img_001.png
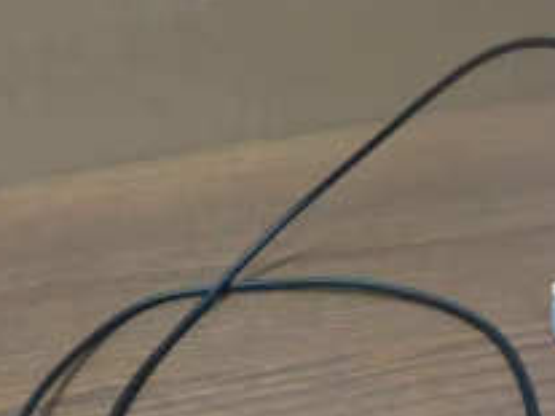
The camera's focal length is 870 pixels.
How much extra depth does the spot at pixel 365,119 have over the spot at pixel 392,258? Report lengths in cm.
16.5cm
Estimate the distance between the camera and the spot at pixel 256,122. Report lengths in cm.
64.0cm
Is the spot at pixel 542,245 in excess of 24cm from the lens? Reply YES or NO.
YES
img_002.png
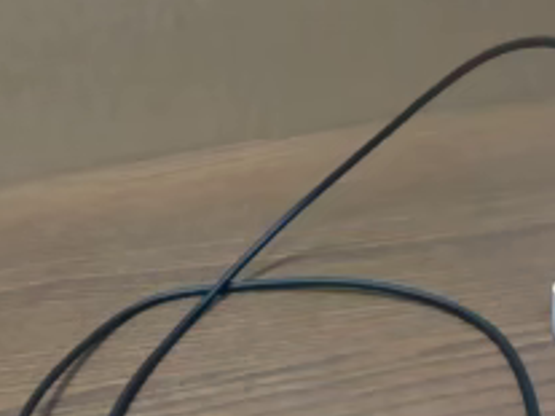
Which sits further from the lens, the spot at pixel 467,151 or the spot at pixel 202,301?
the spot at pixel 467,151
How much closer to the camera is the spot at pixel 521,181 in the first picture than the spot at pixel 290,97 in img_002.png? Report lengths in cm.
9.3cm
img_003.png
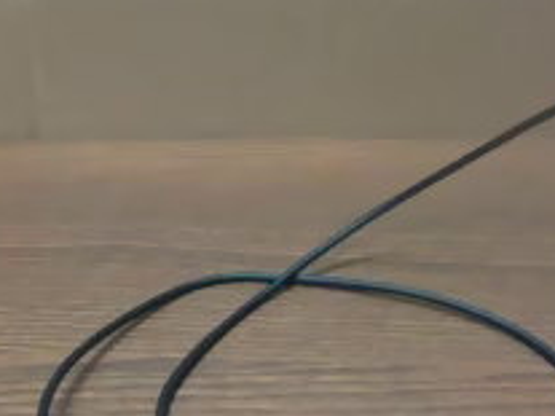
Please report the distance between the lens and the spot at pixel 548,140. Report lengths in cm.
63.5cm
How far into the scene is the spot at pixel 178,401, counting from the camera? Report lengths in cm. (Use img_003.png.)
38.4cm
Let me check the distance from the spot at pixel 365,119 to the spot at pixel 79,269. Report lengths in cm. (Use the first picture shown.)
24.8cm
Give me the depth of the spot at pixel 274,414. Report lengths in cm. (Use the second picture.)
38.4cm
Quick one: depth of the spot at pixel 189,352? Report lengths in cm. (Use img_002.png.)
42.8cm
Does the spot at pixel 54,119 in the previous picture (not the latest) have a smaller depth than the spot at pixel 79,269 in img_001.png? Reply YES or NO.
NO
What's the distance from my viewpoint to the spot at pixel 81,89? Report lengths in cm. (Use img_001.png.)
61.2cm
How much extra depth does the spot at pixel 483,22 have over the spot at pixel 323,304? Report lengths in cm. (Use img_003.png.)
15.6cm
